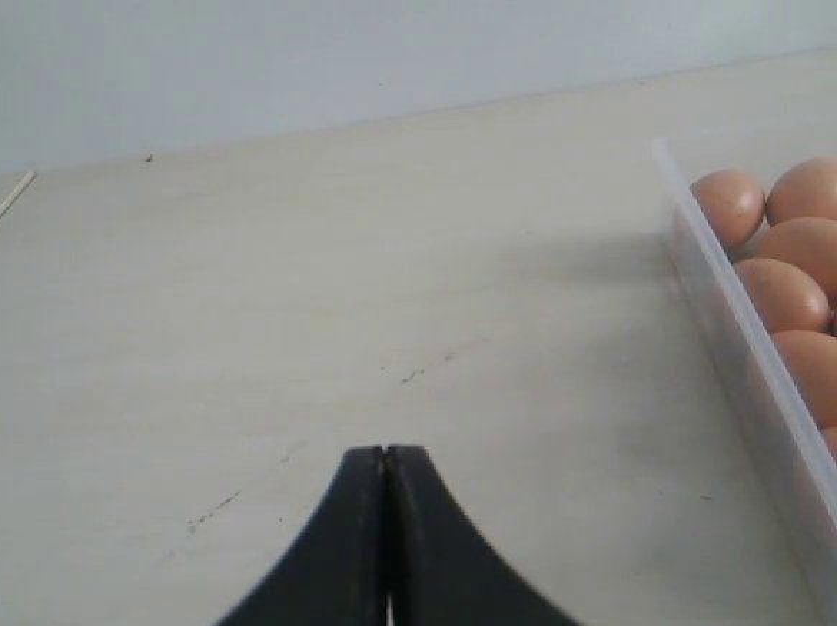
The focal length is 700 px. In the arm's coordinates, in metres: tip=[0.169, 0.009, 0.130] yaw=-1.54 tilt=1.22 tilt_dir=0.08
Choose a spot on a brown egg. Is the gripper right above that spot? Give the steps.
Brown egg: at (730, 193)
Going straight down, the gripper lands: below the picture
Error right in the picture ~ 0.169 m
Error up in the picture ~ 0.252 m
Picture right, in the arm's axes = (cos(yaw), sin(yaw)) = (cos(-1.54), sin(-1.54)) = (0.031, -1.000)
Picture up, in the arm's axes = (-sin(yaw), cos(yaw)) = (1.000, 0.031)
Move = error right * picture right + error up * picture up = 0.169 * (0.031, -1.000) + 0.252 * (1.000, 0.031) = (0.257, -0.161) m
Target = tip + move = (0.169, 0.009) + (0.257, -0.161) = (0.426, -0.152) m
Length of the move = sqrt(0.257**2 + (-0.161)**2) = 0.303 m
Lined up (within 0.02 m)? 0.303 >= 0.02, so no
